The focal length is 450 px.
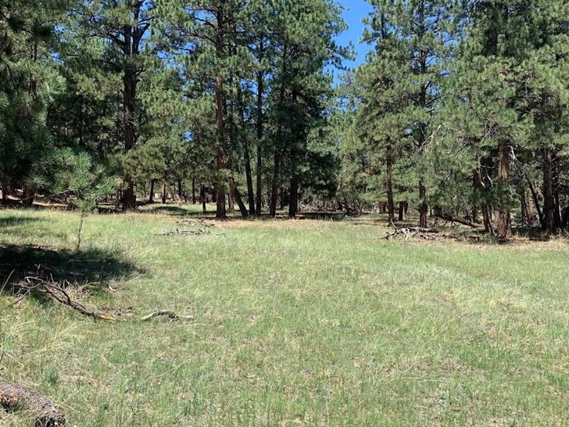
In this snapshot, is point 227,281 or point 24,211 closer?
point 227,281

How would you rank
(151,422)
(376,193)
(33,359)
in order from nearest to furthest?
(151,422) → (33,359) → (376,193)

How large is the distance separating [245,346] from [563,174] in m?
22.9

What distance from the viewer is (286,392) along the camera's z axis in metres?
4.75

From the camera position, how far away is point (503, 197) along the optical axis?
60.4 feet

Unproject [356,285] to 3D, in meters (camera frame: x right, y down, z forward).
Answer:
(1.50, 1.50, 9.58)

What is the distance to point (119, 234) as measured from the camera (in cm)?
1449

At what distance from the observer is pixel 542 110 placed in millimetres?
17430

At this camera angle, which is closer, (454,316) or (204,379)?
(204,379)

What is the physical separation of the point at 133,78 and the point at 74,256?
63.5ft

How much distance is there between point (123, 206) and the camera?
91.9 feet

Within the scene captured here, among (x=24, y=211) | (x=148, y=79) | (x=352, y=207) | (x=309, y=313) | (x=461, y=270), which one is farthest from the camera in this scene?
(x=352, y=207)

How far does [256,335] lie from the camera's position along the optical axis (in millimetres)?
6311

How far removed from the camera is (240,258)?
11.6m

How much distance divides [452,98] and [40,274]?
1541 centimetres

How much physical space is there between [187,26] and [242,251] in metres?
13.9

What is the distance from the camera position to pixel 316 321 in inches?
279

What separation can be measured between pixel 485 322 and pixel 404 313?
4.14 feet

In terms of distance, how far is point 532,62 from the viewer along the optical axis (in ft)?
54.8

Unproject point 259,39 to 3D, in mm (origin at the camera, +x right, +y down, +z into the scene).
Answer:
(-1453, -9803, 25342)

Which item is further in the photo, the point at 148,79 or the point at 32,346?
the point at 148,79

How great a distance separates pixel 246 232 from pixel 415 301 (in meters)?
10.2

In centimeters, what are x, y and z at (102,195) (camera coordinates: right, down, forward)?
(-292, -28, 717)
